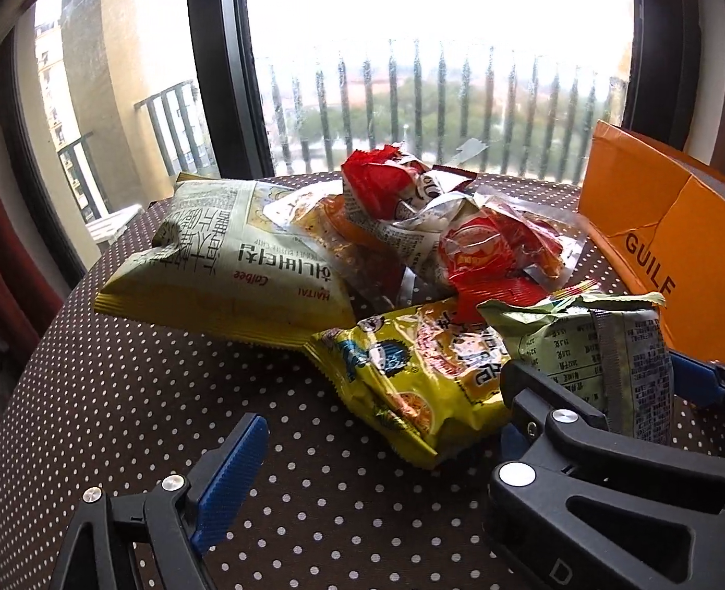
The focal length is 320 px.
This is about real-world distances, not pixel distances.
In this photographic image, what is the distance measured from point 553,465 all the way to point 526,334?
5.4 centimetres

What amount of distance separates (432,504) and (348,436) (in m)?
0.050

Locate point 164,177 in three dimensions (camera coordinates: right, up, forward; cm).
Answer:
(-145.6, 88.7, 194.0)

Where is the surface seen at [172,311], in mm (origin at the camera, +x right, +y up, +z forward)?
(-97, -6, 145)

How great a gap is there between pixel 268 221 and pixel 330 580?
189 mm

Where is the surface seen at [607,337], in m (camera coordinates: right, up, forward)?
(0.086, -0.013, 0.090)

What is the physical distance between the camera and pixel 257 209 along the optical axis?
7.45 inches

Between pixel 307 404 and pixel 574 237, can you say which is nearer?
pixel 307 404

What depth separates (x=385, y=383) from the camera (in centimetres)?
12.7

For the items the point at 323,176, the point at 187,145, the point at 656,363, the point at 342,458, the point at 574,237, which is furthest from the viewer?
the point at 187,145

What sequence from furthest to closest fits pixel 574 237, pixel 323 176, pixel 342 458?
pixel 323 176
pixel 574 237
pixel 342 458

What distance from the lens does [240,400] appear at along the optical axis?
160mm

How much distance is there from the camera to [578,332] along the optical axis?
0.306 ft

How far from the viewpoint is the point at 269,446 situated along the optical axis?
0.140 metres

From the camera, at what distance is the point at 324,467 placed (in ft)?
0.428

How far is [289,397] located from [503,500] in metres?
0.130

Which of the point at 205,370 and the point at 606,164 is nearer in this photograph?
the point at 205,370

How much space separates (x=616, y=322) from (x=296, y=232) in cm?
16.8

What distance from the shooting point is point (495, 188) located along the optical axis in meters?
0.333

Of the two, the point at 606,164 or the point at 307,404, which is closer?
the point at 307,404

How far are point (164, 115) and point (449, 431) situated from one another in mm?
2402

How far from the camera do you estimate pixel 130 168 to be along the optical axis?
65.65 inches

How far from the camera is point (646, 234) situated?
0.577 feet
